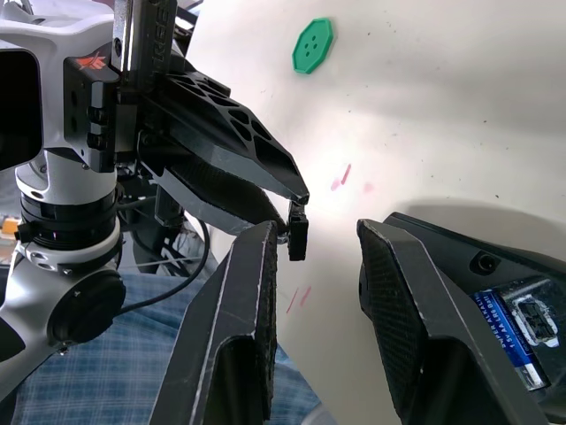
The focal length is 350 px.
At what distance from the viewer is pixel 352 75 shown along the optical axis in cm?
25.1

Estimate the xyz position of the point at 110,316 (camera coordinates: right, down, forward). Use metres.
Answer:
(-0.144, 0.088, 0.286)

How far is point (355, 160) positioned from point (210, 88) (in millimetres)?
127

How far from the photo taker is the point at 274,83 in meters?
0.335

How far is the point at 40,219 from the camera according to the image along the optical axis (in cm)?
23.2

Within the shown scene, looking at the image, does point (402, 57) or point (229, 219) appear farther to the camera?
point (402, 57)

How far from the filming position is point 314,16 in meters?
0.304

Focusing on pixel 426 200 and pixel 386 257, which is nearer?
pixel 386 257

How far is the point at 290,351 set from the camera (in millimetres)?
246

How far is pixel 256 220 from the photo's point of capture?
11.2cm

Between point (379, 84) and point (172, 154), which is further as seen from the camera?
point (379, 84)

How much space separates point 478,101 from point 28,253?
0.296 meters

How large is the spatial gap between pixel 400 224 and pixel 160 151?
117mm

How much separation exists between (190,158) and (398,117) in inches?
5.34

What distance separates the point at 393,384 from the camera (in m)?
0.072

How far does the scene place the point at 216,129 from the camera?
0.364 ft

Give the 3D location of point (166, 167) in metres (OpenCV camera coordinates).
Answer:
(-0.044, -0.016, 0.129)

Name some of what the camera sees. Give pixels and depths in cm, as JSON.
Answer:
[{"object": "green disc", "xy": [310, 56], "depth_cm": 28.8}, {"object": "battery", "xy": [505, 329], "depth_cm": 12.7}, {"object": "receiver", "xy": [295, 238], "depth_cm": 10.4}]
